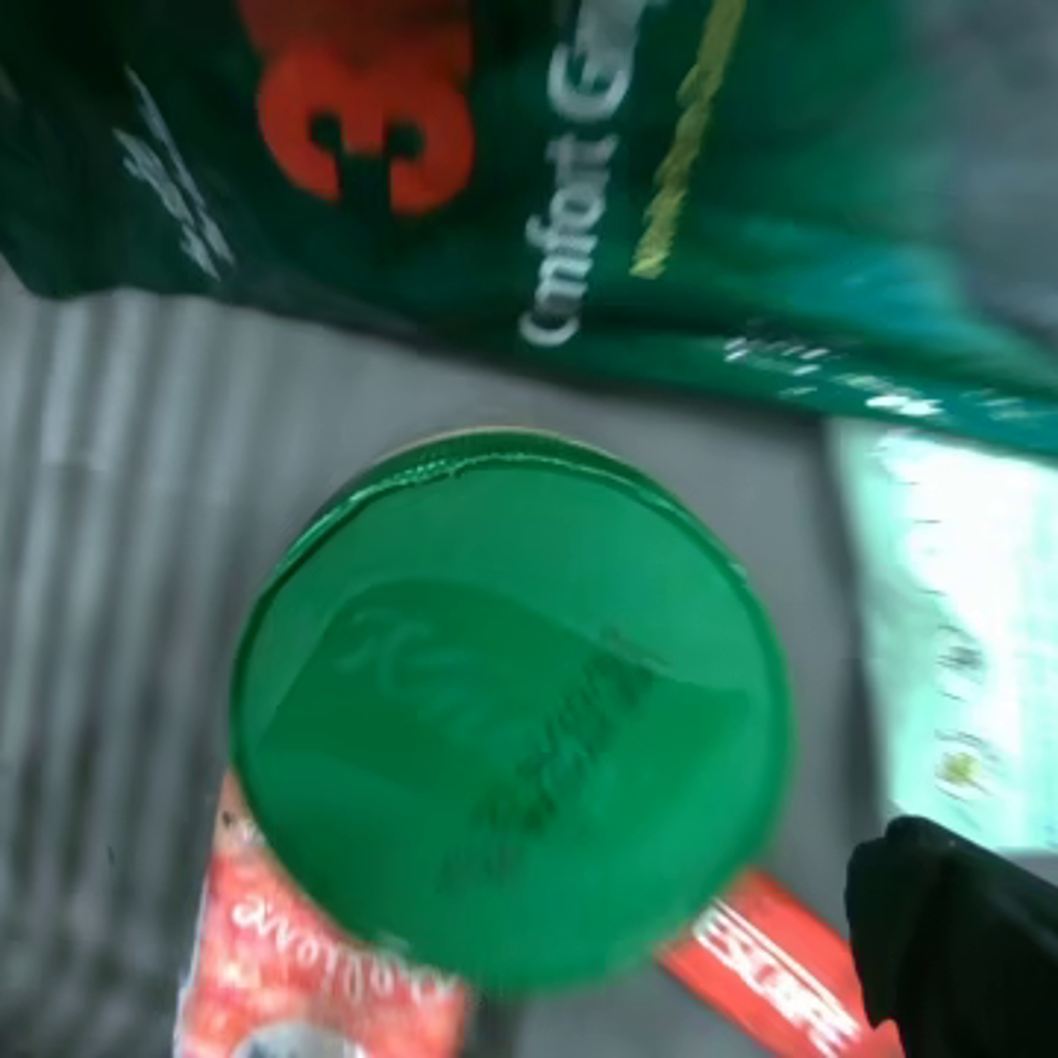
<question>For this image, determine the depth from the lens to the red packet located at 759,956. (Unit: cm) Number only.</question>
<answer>19</answer>
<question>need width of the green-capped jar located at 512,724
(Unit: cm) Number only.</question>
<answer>6</answer>
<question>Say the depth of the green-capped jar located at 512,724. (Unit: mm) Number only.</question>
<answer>110</answer>
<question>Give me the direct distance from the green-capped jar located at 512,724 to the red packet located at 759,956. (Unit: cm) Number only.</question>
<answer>12</answer>
